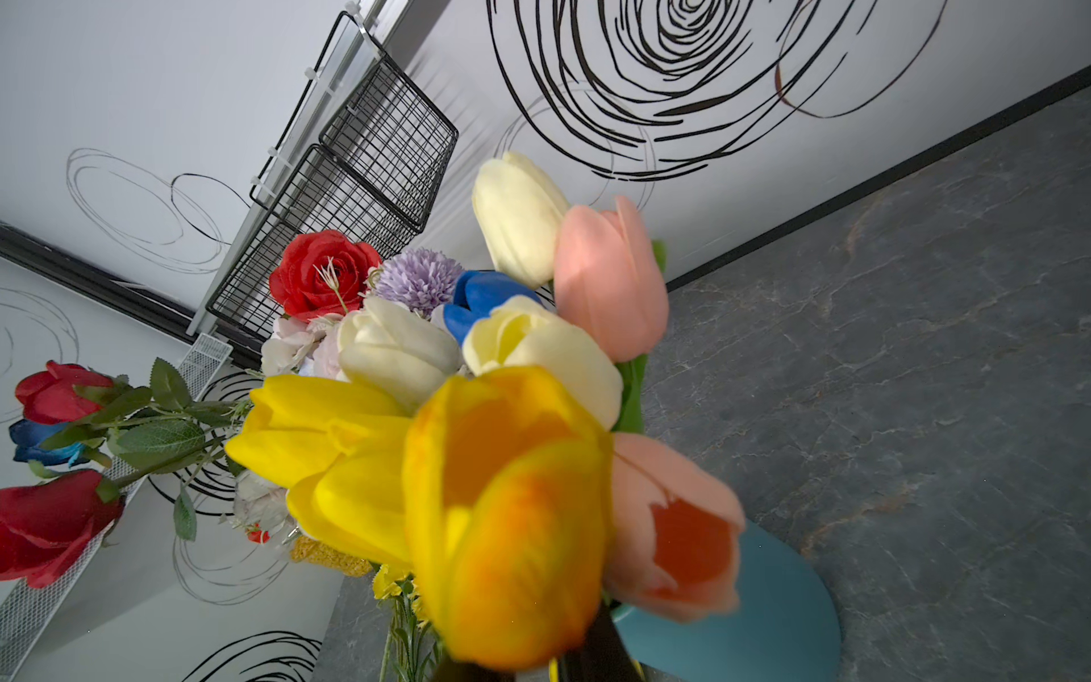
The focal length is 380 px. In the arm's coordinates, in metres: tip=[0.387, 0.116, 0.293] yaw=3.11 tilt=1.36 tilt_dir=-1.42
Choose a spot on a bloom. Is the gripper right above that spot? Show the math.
Bloom: at (608, 278)
Spot straight below the gripper: (763, 665)
Offset right in the picture ≈ 0.044 m, after correcting for the viewing angle (in raw pixels, the point is left of the landing spot)
Offset up in the picture ≈ 0.047 m
Picture right, in the arm's axes = (cos(yaw), sin(yaw)) = (cos(3.11), sin(3.11)) = (-1.000, 0.032)
Picture up, in the arm's axes = (-sin(yaw), cos(yaw)) = (-0.032, -1.000)
Move = offset right * picture right + offset up * picture up = 0.044 * (-1.000, 0.032) + 0.047 * (-0.032, -1.000) = (-0.046, -0.046) m
Goal = tip + move = (0.387, 0.116) + (-0.046, -0.046) = (0.341, 0.070) m
Length of the move = sqrt((-0.046)^2 + (-0.046)^2) = 0.065 m
Lined up (within 0.02 m)? 0.065 >= 0.02, so no
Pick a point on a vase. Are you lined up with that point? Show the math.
Vase: at (778, 640)
Spot straight below the gripper: (763, 665)
Offset right in the picture ≈ 0.008 m
Offset up in the picture ≈ 0.010 m
Picture right, in the arm's axes = (cos(yaw), sin(yaw)) = (cos(3.11), sin(3.11)) = (-1.000, 0.032)
Picture up, in the arm's axes = (-sin(yaw), cos(yaw)) = (-0.032, -1.000)
Move = offset right * picture right + offset up * picture up = 0.008 * (-1.000, 0.032) + 0.010 * (-0.032, -1.000) = (-0.008, -0.010) m
Goal = tip + move = (0.387, 0.116) + (-0.008, -0.010) = (0.379, 0.106) m
Length of the move = sqrt((-0.008)^2 + (-0.010)^2) = 0.013 m
Lined up (within 0.02 m)? 0.013 < 0.02, so yes
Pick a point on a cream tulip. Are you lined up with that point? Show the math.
Cream tulip: at (520, 204)
Spot straight below the gripper: (763, 665)
Offset right in the picture ≈ 0.029 m, after correcting for the viewing angle (in raw pixels, the point is left of the landing spot)
Offset up in the picture ≈ 0.077 m
Picture right, in the arm's axes = (cos(yaw), sin(yaw)) = (cos(3.11), sin(3.11)) = (-1.000, 0.032)
Picture up, in the arm's axes = (-sin(yaw), cos(yaw)) = (-0.032, -1.000)
Move = offset right * picture right + offset up * picture up = 0.029 * (-1.000, 0.032) + 0.077 * (-0.032, -1.000) = (-0.031, -0.076) m
Goal = tip + move = (0.387, 0.116) + (-0.031, -0.076) = (0.356, 0.040) m
Length of the move = sqrt((-0.031)^2 + (-0.076)^2) = 0.082 m
Lined up (within 0.02 m)? 0.082 >= 0.02, so no
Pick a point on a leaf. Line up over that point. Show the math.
Leaf: at (168, 385)
Spot straight below the gripper: (763, 665)
Offset right in the picture ≈ -0.385 m
Offset up in the picture ≈ 0.203 m
Picture right, in the arm's axes = (cos(yaw), sin(yaw)) = (cos(3.11), sin(3.11)) = (-1.000, 0.032)
Picture up, in the arm's axes = (-sin(yaw), cos(yaw)) = (-0.032, -1.000)
Move = offset right * picture right + offset up * picture up = -0.385 * (-1.000, 0.032) + 0.203 * (-0.032, -1.000) = (0.379, -0.215) m
Goal = tip + move = (0.387, 0.116) + (0.379, -0.215) = (0.766, -0.099) m
Length of the move = sqrt(0.379^2 + (-0.215)^2) = 0.436 m
Already lined up (within 0.02 m)? 0.436 >= 0.02, so no
